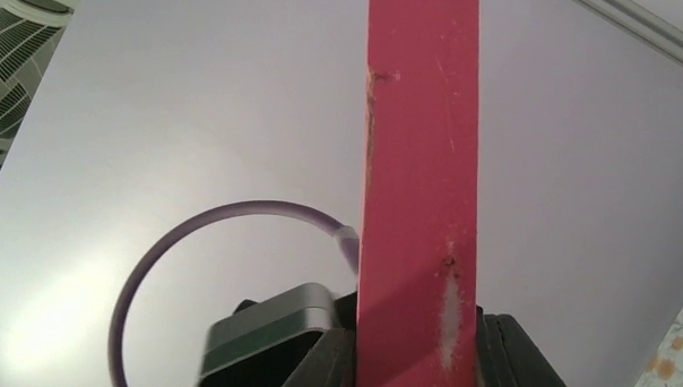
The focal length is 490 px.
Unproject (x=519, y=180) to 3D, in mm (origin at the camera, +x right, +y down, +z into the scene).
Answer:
(262, -19, 688)

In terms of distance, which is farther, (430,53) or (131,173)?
(131,173)

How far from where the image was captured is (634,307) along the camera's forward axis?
2.292 feet

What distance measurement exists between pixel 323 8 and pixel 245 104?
171mm

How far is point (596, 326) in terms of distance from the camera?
70.9 centimetres

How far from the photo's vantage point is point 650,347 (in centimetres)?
66.8

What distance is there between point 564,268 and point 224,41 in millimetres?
592

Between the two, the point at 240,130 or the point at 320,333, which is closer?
the point at 320,333

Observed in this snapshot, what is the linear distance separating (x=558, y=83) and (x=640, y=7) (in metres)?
0.15

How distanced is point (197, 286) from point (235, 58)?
1.070 feet

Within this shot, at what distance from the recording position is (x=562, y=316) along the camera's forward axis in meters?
0.71

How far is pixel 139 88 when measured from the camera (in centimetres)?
70.0

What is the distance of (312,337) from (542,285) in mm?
653

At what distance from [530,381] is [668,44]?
75.7 cm

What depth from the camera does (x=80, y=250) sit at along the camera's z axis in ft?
2.41

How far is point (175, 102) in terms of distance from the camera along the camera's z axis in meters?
0.70

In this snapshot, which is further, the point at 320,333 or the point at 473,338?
the point at 320,333

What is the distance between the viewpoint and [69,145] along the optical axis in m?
0.72

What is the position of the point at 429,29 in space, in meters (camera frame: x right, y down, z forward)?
(0.016, -0.029, 0.084)

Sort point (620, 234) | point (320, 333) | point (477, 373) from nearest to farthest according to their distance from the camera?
point (477, 373) → point (320, 333) → point (620, 234)

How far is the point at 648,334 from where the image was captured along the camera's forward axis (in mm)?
680

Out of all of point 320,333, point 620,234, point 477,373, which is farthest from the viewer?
point 620,234

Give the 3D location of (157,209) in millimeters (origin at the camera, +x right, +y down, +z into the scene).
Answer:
(-257, 23, 720)
